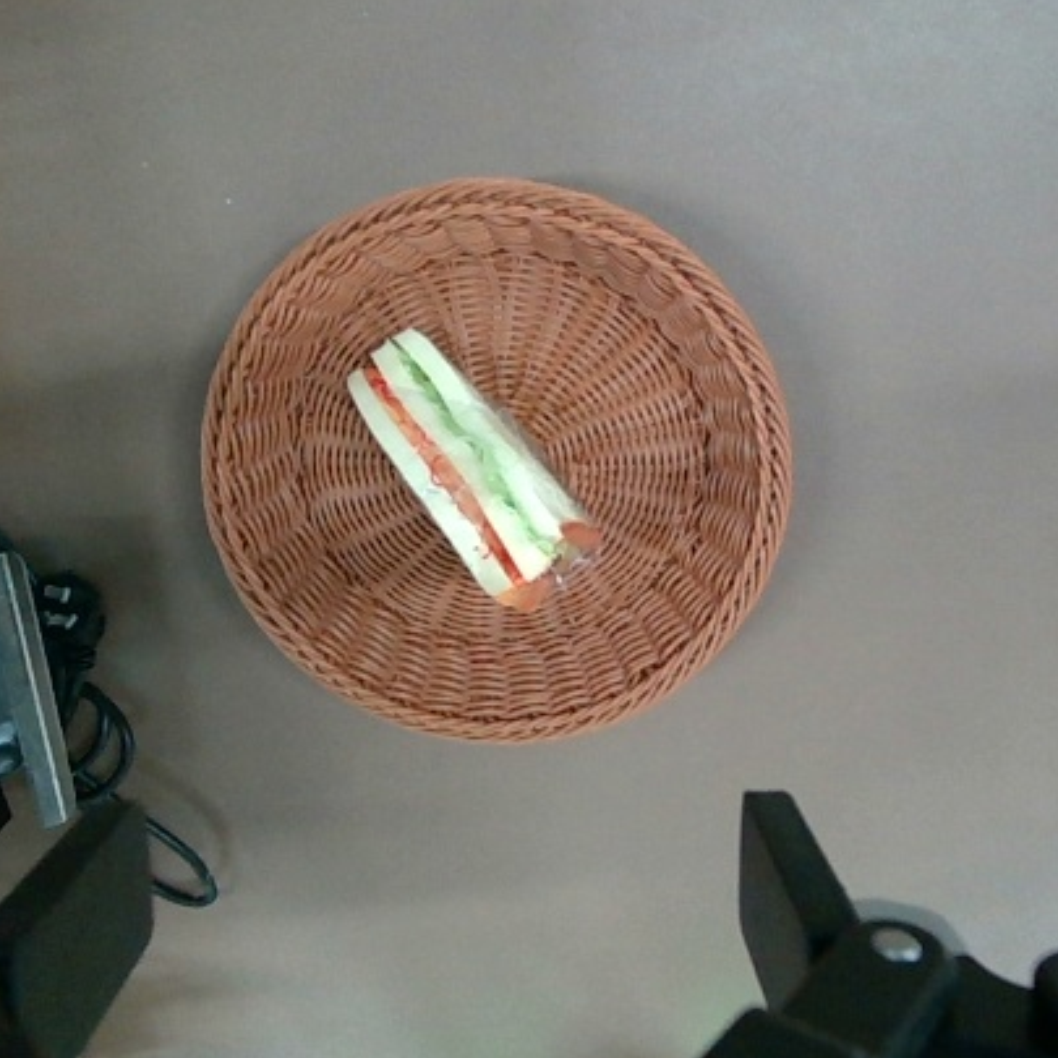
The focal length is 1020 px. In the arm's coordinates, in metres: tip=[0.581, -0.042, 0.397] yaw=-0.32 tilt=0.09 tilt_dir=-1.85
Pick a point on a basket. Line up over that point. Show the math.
Basket: at (278, 562)
Where the gripper would land: (554, 384)
Error right in the image ≈ -0.147 m
Error up in the image ≈ -0.089 m
Image right, in the arm's axes = (cos(yaw), sin(yaw)) = (cos(-0.32), sin(-0.32)) = (0.949, -0.315)
Image up, in the arm's axes = (-sin(yaw), cos(yaw)) = (0.315, 0.949)
Move = error right · image right + error up · image up = -0.147 · (0.949, -0.315) + (-0.089) · (0.315, 0.949) = (-0.168, -0.038) m
Target = tip + move = (0.581, -0.042) + (-0.168, -0.038) = (0.413, -0.080) m
Distance to move = √((-0.168)² + (-0.038)²) = 0.172 m
Lined up already (within 0.02 m)? 0.172 ≥ 0.02, so no
